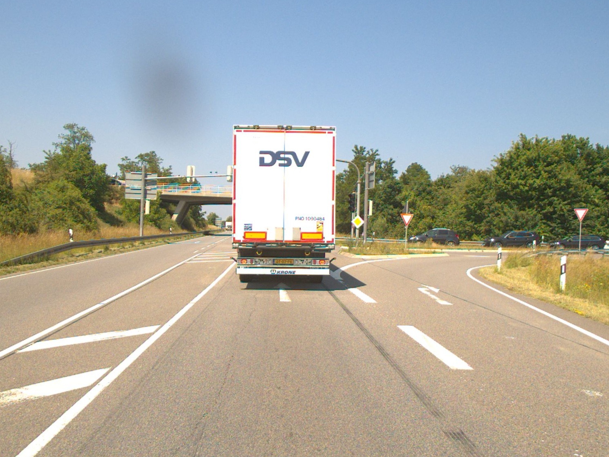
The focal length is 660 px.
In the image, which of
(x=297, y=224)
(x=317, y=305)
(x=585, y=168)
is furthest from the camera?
(x=585, y=168)

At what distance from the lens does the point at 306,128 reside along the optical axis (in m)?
16.3

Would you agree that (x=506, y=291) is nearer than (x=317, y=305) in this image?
No

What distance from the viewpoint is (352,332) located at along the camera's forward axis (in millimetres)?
9441

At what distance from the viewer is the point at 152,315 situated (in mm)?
11152

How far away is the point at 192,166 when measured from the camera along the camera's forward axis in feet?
188

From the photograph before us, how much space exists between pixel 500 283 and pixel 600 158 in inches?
2007

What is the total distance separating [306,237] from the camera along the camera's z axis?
16236 millimetres

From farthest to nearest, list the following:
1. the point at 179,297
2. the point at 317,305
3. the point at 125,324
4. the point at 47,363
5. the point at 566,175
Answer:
the point at 566,175, the point at 179,297, the point at 317,305, the point at 125,324, the point at 47,363

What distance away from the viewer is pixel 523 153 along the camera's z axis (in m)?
63.9

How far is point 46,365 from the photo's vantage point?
22.7 feet

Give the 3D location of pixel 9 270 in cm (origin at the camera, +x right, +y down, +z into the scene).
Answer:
(-923, 125, 2042)

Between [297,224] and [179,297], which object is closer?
[179,297]

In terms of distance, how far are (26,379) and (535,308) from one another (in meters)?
10.2

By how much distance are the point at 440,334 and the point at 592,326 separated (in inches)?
122

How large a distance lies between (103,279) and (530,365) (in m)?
13.6

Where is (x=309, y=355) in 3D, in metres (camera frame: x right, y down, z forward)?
(0.06, 1.45, 7.87)

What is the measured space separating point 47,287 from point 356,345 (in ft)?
33.5

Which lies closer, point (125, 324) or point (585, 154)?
point (125, 324)

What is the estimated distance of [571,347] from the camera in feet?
29.0

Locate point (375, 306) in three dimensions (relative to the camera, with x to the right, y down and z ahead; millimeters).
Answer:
(1395, 1449, 12997)

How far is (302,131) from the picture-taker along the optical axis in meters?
16.3

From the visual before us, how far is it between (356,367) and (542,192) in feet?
200
